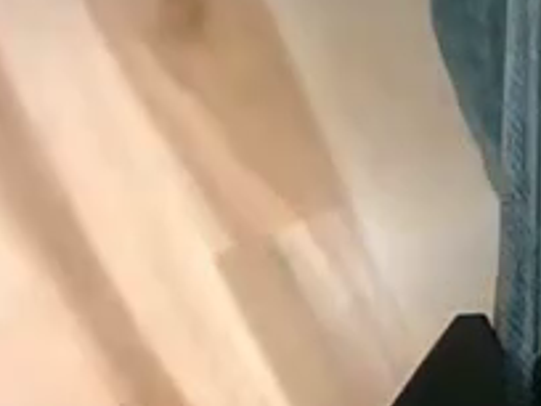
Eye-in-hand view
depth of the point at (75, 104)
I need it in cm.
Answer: About 23.6 cm.
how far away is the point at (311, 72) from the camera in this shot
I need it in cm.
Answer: Roughly 24.1 cm.
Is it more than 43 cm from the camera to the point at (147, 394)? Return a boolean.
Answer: false
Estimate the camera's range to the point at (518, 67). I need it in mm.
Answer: The camera is 101 mm from the point at (518, 67).
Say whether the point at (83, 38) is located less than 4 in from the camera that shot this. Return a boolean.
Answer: false
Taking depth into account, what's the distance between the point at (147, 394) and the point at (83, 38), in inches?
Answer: They're about 4.2 in apart.
